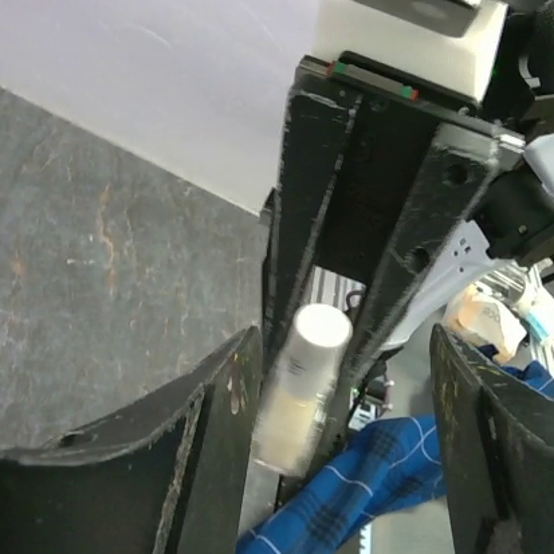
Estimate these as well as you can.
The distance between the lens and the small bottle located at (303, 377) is 15.5 centimetres.
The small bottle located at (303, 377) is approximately 2.0 centimetres in width.
